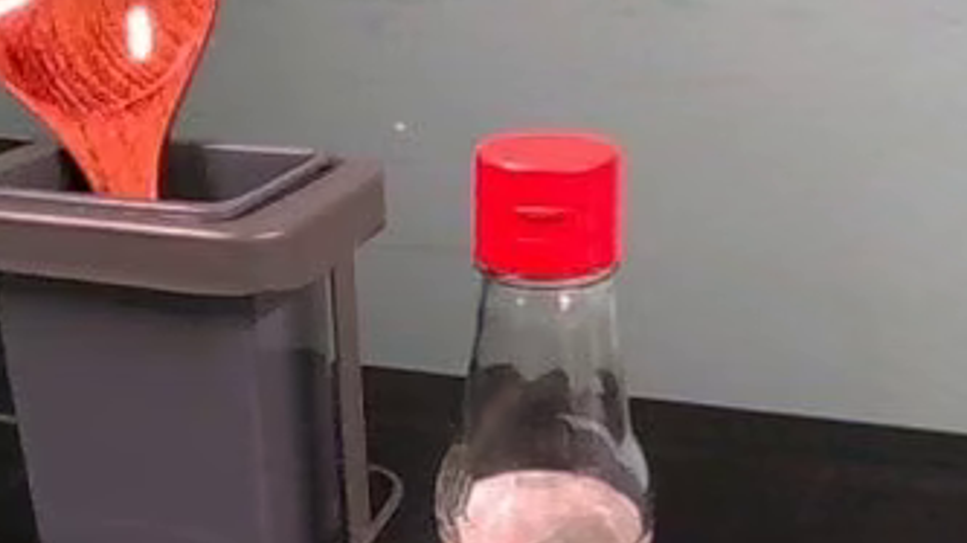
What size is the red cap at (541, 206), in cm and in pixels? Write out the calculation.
Actual span ≈ 2.7 cm
Endpoints: (477, 206), (619, 206)
Span in pixels = 619 - 477 = 142 px
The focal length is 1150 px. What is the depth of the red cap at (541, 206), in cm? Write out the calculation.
Depth = focal length × actual span / span in pixels = 1150 × 2.7 / 142 = 21.9 cm
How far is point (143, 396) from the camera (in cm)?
23.3
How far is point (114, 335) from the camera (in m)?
0.229
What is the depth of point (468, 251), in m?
0.840
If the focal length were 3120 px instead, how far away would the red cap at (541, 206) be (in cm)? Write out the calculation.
Depth = focal length × actual span / span in pixels = 3120 × 2.7 / 142 = 59.3 cm
